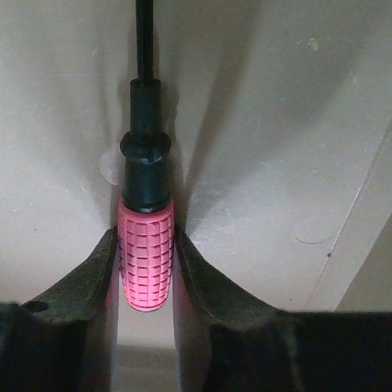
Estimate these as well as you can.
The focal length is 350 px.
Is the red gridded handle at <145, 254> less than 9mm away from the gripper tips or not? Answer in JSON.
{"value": false}
